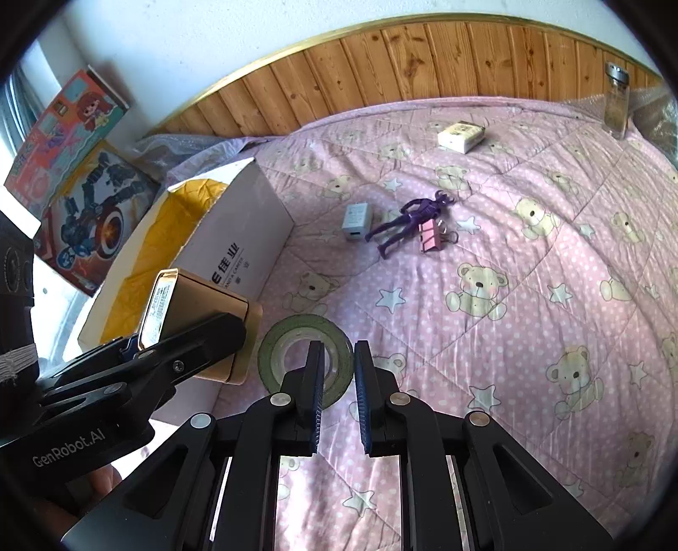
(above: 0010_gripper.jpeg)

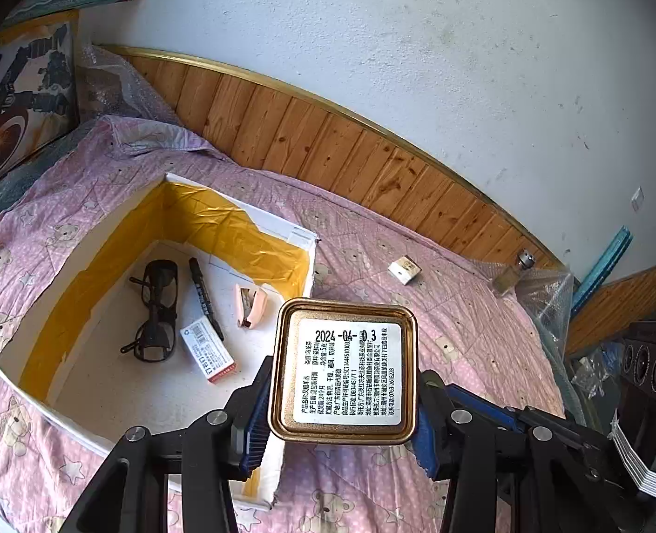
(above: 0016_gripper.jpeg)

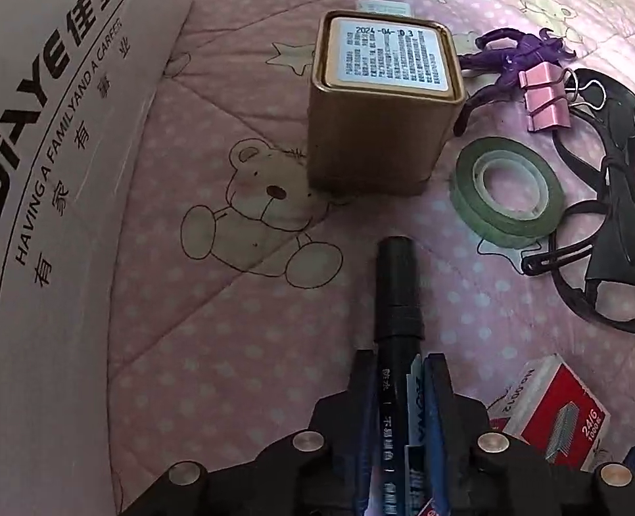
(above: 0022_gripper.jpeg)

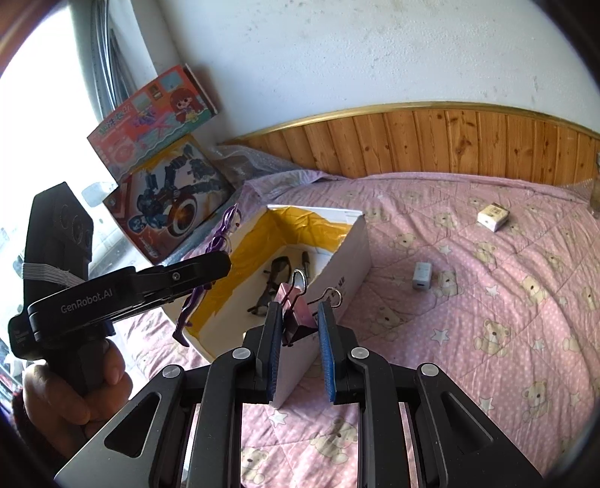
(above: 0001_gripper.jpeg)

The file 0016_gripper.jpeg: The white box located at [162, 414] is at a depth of 227 millimeters.
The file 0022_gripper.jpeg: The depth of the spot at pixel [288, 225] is 144 millimeters.
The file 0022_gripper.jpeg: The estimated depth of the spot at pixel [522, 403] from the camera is 106 millimeters.
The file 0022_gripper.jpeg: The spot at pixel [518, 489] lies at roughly 58 millimeters from the camera.
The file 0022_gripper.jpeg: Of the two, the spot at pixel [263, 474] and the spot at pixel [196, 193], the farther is the spot at pixel [196, 193].
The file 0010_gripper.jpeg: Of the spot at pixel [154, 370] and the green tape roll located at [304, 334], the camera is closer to the spot at pixel [154, 370].
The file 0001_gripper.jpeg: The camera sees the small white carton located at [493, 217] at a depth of 355 millimeters.
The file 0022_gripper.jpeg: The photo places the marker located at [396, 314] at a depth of 121 millimeters.
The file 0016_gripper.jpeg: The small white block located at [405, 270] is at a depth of 603 millimeters.
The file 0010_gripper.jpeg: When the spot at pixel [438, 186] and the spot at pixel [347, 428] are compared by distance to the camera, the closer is the spot at pixel [347, 428].
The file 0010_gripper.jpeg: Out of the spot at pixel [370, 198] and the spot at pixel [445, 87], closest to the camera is the spot at pixel [370, 198].
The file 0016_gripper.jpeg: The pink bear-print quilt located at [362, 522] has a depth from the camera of 219 millimeters.
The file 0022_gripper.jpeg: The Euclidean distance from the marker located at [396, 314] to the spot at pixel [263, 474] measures 66 millimeters.
